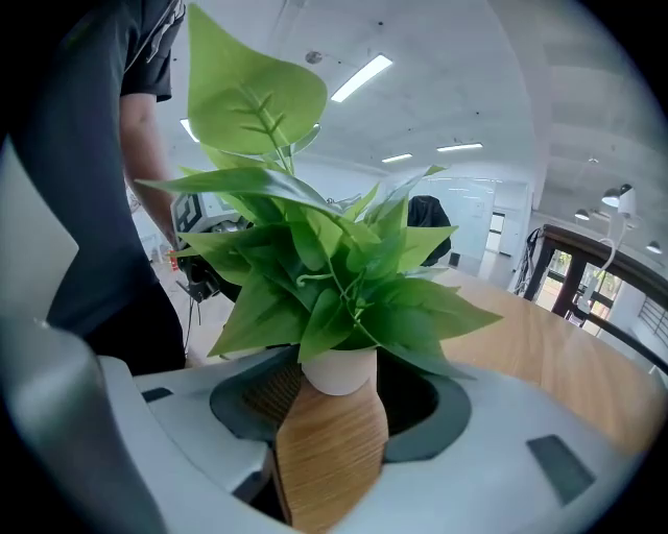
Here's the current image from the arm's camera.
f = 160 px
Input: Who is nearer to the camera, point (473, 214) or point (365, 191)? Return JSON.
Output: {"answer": "point (473, 214)"}
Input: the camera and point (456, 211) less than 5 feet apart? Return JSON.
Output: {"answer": false}
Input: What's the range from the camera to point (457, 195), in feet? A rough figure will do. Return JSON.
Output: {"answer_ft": 12}
